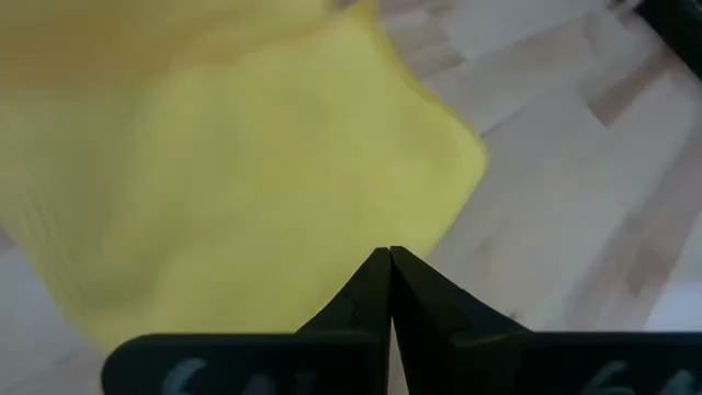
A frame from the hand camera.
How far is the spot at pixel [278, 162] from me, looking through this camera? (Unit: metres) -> Approximately 0.143 metres
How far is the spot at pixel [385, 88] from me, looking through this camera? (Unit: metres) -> Approximately 0.171 metres
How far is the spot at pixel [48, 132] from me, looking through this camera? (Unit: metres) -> Approximately 0.113 metres
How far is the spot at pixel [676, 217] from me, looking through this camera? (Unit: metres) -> Approximately 0.235 metres
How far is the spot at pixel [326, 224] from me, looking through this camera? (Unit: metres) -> Approximately 0.141 metres
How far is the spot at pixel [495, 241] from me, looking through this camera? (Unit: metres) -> Approximately 0.164 metres
